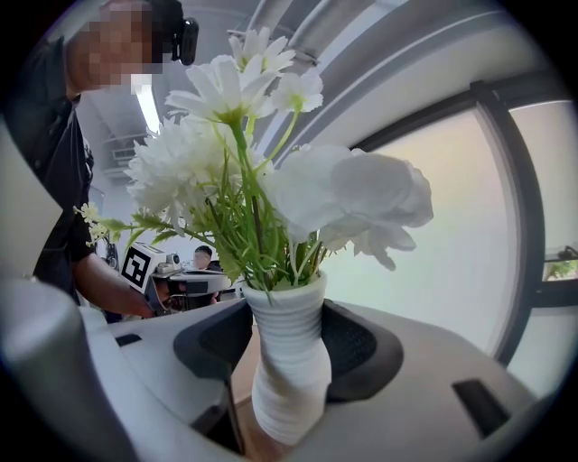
| camera range to the point at (392, 298) (centimeters) | 65.1 |
| camera range to the point at (330, 127) (centimeters) | 61.9 |
| camera range to the point at (404, 153) (centimeters) | 56.4 |
| camera range to the point at (376, 290) (centimeters) | 74.9 |
| camera range to the point at (397, 133) (centimeters) | 54.3 |
| camera range to the point at (362, 137) (centimeters) | 68.5 |
| camera depth of the point at (373, 142) (centimeters) | 66.0 |
| spatial distance the point at (373, 142) to the point at (376, 290) (centimeters) | 92.2 |
